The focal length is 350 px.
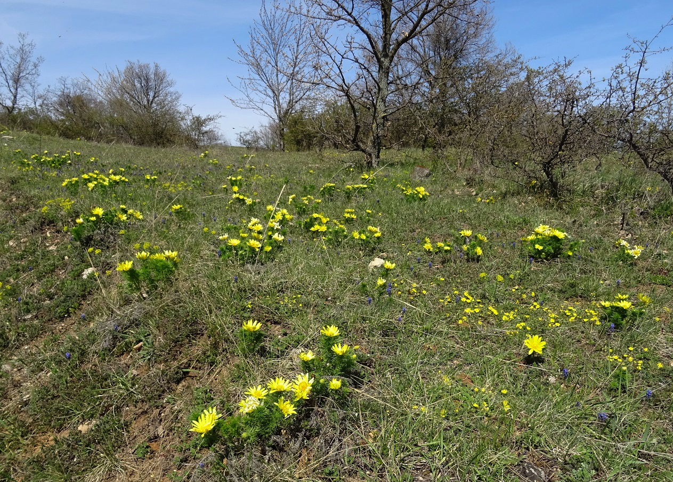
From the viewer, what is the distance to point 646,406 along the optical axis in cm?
201

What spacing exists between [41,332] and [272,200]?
3.23 m

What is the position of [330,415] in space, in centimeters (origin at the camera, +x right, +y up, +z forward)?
(-4, -97, 193)

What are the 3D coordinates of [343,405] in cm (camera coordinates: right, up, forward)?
(4, -95, 199)

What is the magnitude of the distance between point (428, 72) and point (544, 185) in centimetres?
368

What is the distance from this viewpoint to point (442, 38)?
68.8 feet

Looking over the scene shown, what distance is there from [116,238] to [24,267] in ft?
3.17

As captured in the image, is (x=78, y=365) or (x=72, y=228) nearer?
(x=78, y=365)

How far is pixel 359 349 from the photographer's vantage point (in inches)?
96.3

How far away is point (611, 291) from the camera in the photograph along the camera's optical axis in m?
3.08

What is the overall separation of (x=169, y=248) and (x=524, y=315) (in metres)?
3.45

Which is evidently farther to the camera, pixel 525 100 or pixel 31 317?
pixel 525 100

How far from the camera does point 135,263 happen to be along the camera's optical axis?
3.35 m

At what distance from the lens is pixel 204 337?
2.56 meters

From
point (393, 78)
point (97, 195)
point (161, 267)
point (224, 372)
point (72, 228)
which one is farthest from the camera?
point (393, 78)

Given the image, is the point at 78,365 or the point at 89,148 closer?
the point at 78,365

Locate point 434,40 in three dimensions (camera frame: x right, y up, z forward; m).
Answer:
(5.84, 12.04, 20.81)

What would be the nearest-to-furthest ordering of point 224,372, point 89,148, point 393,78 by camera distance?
point 224,372 → point 393,78 → point 89,148

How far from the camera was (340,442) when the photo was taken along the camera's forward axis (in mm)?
1843

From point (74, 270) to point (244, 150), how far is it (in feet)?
34.6

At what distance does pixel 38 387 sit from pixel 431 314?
2.82 metres

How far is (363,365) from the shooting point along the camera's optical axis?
2.32 meters

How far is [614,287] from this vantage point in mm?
3137
